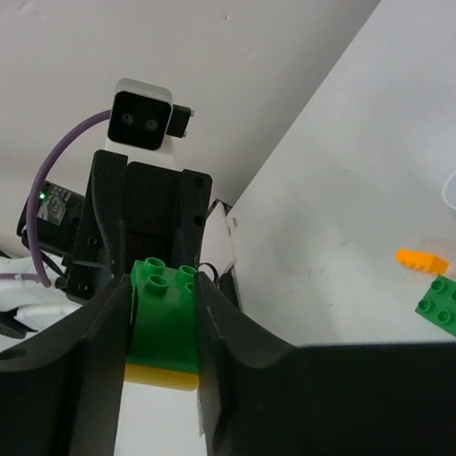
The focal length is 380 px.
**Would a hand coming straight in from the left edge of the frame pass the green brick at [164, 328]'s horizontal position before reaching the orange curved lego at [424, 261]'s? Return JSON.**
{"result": "yes"}

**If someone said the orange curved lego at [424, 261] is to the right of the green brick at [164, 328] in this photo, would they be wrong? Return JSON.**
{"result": "no"}

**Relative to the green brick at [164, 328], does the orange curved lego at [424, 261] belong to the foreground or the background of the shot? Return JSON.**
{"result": "the background"}

